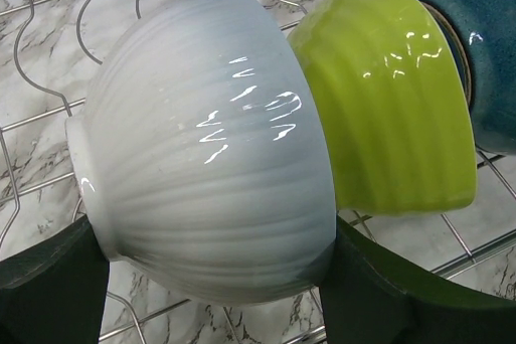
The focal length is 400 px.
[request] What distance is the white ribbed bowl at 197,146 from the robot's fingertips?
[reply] ~5 centimeters
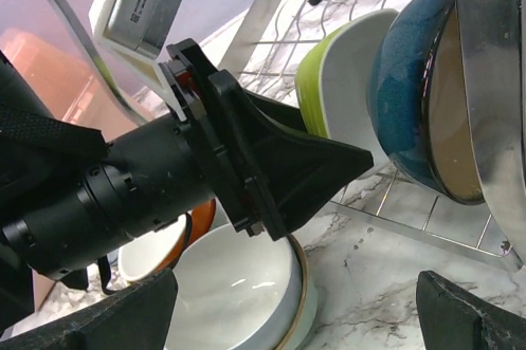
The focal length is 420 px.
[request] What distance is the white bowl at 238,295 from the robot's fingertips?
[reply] ~20 centimeters
